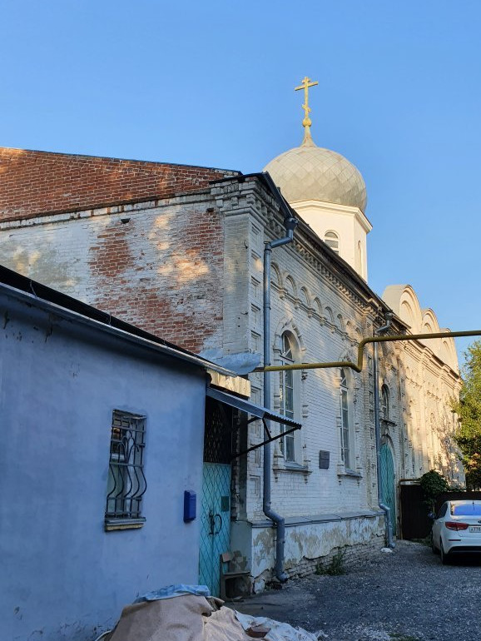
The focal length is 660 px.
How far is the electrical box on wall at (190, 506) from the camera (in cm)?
811.7
